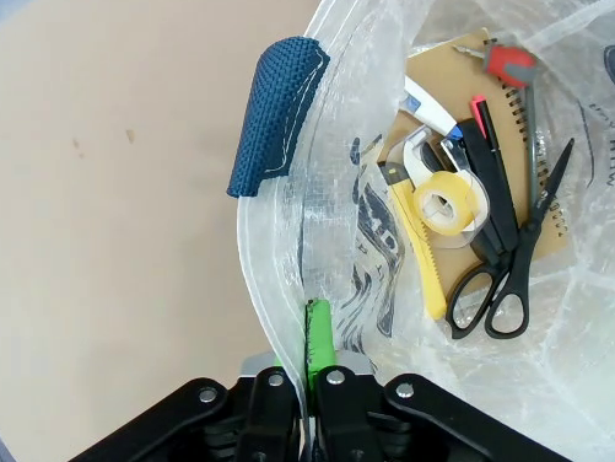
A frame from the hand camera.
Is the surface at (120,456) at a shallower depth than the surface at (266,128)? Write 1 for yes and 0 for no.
1
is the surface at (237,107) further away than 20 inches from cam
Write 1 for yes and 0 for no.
0
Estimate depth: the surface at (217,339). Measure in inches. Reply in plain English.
The surface at (217,339) lies at roughly 15.9 inches from the camera.
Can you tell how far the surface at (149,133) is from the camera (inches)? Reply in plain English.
The distance between the lens and the surface at (149,133) is 14.6 inches.
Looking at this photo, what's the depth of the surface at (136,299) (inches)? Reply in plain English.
Along the camera's viewing axis, the surface at (136,299) is 15.7 inches out.
